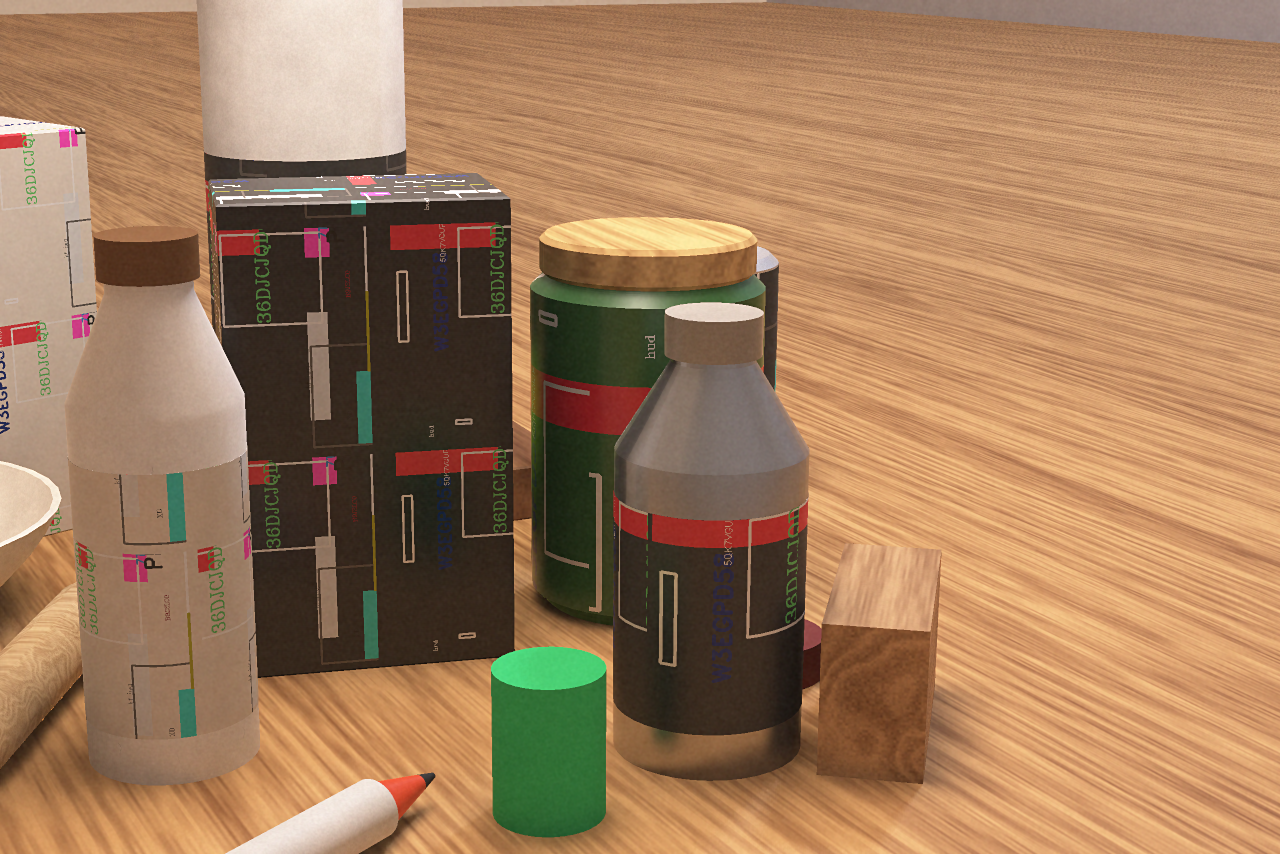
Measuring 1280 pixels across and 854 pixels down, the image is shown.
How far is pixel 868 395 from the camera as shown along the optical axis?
1.077 m

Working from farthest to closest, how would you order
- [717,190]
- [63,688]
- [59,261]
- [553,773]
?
[717,190] → [59,261] → [63,688] → [553,773]

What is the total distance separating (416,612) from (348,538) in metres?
0.037

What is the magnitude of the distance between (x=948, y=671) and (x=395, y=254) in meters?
0.241

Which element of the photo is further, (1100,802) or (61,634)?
(61,634)

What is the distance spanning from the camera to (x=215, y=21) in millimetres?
814

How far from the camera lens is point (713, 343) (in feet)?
1.892

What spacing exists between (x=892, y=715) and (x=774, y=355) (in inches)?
12.16

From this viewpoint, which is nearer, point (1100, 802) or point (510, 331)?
point (1100, 802)

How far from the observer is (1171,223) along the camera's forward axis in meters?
1.693

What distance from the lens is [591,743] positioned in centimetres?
55.7

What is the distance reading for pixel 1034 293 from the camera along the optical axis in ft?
4.504

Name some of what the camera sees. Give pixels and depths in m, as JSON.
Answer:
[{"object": "box", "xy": [372, 414], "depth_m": 0.659}]

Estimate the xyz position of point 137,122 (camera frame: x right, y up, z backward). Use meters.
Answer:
(-0.628, 0.380, -2.432)

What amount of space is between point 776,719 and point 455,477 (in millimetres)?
147

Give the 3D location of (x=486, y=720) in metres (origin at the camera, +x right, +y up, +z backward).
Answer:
(-0.050, -0.096, -0.639)

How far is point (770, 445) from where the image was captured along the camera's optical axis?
0.579m

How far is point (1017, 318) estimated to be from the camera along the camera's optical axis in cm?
128.7
